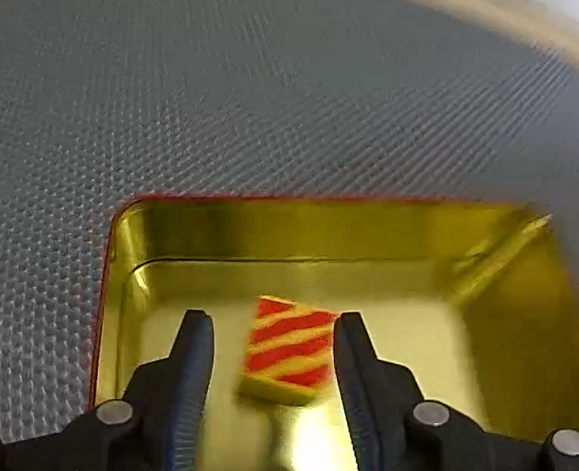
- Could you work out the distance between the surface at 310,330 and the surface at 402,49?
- 23.6 cm.
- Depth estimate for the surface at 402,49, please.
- 31.1 cm.
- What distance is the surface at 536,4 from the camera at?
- 39.3 cm.
